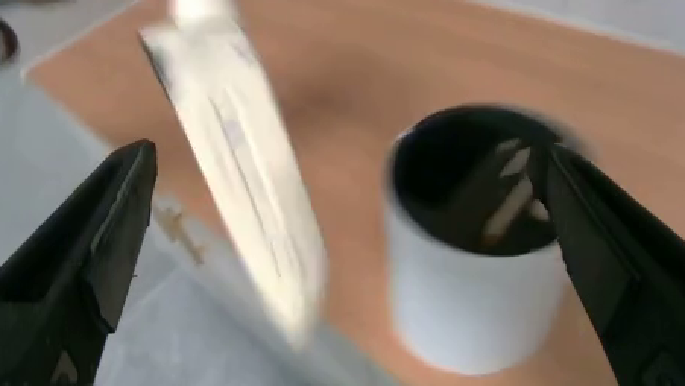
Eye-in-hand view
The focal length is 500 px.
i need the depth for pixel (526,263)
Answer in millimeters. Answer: Pixel (526,263) sits about 362 mm away.
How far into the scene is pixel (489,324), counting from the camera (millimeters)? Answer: 400 mm from the camera.
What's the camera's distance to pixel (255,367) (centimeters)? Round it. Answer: Close to 140 cm.
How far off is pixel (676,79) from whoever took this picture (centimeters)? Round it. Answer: Somewhere near 70 cm.
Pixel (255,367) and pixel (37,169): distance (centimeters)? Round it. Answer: About 78 cm, straight-line.
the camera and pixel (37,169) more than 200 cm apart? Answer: no
